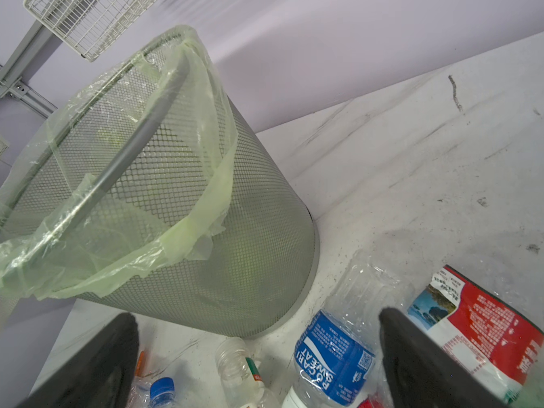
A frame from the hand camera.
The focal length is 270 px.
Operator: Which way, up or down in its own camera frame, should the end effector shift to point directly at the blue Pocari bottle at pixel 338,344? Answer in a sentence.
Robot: In the camera picture, the vertical way to aim at the blue Pocari bottle at pixel 338,344 is down.
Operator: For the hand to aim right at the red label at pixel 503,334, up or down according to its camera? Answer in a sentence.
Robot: Aiming the end effector at the red label at pixel 503,334 requires, in the camera image, a move down.
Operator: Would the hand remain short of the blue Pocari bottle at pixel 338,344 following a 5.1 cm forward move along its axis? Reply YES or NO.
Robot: YES.
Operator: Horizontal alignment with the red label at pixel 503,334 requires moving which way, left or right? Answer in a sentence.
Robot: Measured against the claw, the red label at pixel 503,334 lies right.
